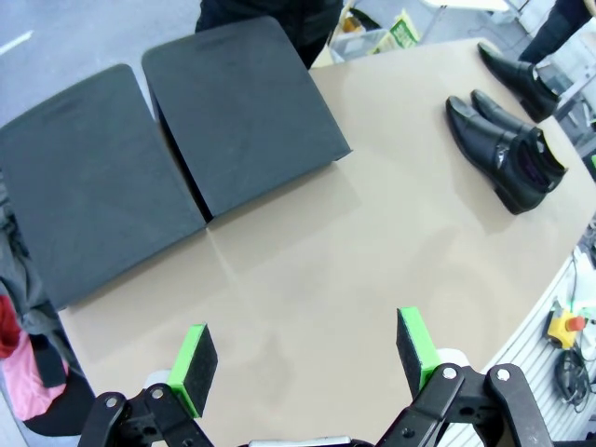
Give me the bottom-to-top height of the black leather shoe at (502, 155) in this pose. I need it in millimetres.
Its top is 89 millimeters up.
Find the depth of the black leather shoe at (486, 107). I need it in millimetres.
Its depth is about 612 millimeters.
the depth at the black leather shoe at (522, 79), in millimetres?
Somewhere near 664 millimeters.
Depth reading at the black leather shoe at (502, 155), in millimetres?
Roughly 534 millimeters from the viewpoint.
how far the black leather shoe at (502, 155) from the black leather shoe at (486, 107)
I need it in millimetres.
150 millimeters
